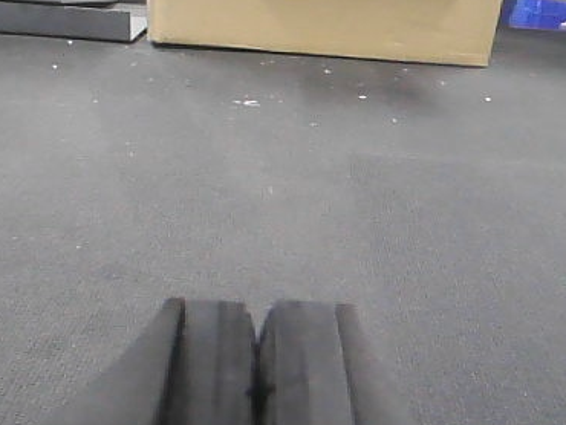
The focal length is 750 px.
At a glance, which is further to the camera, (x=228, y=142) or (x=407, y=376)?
(x=228, y=142)

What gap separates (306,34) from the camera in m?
0.947

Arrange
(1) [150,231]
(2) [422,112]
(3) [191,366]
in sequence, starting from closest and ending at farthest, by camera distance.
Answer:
(3) [191,366], (1) [150,231], (2) [422,112]

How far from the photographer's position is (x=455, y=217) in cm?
53.0

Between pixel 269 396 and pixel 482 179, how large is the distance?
0.541m

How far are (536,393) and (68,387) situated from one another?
20.8cm

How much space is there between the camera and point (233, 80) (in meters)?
0.819

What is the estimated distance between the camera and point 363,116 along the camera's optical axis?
0.739 m

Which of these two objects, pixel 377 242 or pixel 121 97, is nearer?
pixel 377 242

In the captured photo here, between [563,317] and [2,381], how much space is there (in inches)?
11.39

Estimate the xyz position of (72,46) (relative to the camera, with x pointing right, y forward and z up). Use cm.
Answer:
(-25.8, 90.8, 20.4)

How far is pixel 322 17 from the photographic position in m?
0.941

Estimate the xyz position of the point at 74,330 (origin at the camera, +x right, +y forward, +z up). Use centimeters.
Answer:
(-10.0, 36.0, -5.7)

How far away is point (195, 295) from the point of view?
37.0 centimetres

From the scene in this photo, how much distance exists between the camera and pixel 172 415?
91 millimetres

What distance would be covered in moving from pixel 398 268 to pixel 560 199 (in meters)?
0.196

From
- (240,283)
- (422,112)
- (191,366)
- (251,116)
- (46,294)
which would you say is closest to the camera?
(191,366)

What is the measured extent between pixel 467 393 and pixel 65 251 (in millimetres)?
234

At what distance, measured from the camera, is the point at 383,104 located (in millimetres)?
786

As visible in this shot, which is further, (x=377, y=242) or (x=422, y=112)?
(x=422, y=112)

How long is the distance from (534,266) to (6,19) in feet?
2.394

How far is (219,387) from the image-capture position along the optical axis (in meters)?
0.097

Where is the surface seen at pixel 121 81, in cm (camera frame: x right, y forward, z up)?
(-16.9, 77.9, 13.7)
